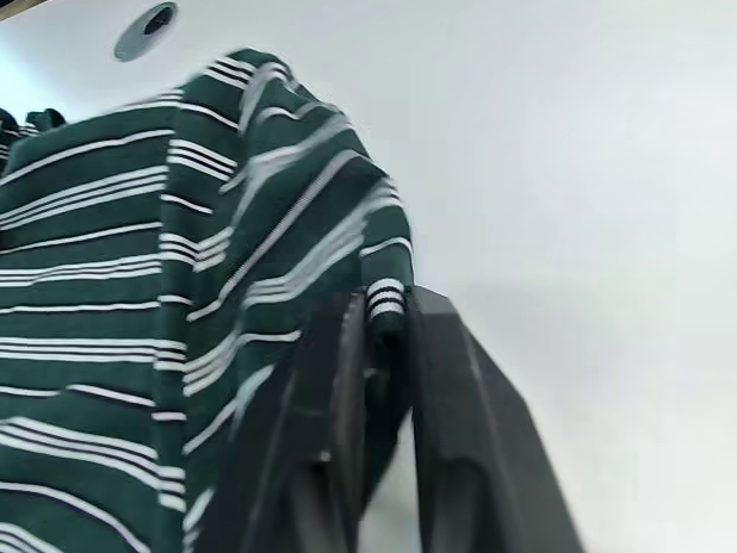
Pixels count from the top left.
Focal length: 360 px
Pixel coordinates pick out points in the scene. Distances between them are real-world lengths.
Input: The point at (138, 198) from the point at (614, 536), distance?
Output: About 21.8 centimetres
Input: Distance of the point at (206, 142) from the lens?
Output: About 16.9 centimetres
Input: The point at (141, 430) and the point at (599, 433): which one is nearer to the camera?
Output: The point at (599, 433)
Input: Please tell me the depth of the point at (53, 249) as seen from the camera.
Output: About 19.0 centimetres
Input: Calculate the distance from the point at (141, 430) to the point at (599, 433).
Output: About 14.7 centimetres
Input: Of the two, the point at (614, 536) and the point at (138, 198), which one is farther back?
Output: The point at (138, 198)
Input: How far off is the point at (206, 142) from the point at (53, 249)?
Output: About 10.4 centimetres
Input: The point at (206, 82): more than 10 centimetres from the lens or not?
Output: Yes
